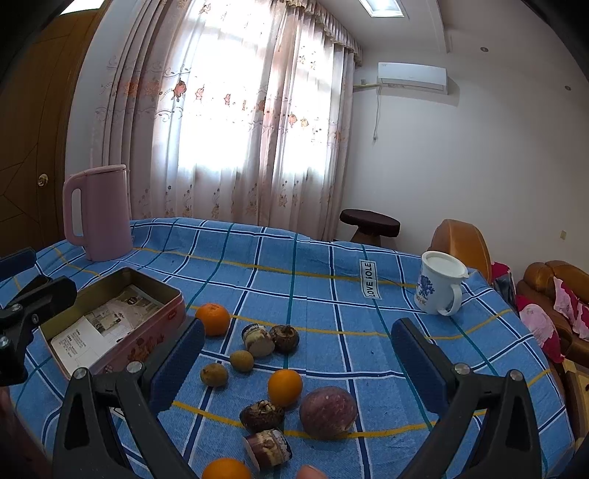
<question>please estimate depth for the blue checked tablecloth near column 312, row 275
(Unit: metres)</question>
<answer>0.449</answer>
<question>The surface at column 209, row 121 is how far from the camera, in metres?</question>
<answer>1.078</answer>
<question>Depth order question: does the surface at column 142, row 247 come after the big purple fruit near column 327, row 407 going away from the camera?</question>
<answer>Yep.</answer>
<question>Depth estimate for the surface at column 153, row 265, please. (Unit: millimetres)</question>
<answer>413</answer>
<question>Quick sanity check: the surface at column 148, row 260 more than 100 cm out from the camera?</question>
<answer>Nope.</answer>
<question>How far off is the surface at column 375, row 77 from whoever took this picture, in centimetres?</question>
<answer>195.5</answer>
